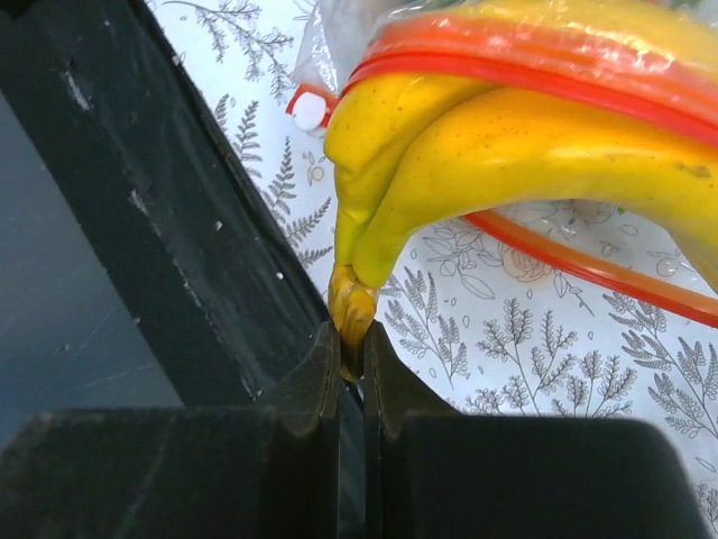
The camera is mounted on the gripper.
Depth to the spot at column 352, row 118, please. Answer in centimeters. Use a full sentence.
The z-distance from the camera to the spot at column 352, row 118 is 11.5 cm.
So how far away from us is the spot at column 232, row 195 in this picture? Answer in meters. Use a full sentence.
From where the picture was taken, the spot at column 232, row 195 is about 0.274 m away.
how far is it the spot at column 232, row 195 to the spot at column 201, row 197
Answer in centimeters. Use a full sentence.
The real-world distance between the spot at column 232, row 195 and the spot at column 201, row 197 is approximately 2.3 cm.
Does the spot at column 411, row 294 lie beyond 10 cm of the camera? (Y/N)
Y.
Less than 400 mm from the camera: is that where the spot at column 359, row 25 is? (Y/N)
Y.
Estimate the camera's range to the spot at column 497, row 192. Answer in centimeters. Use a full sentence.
The distance between the lens and the spot at column 497, row 192 is 10.3 cm.
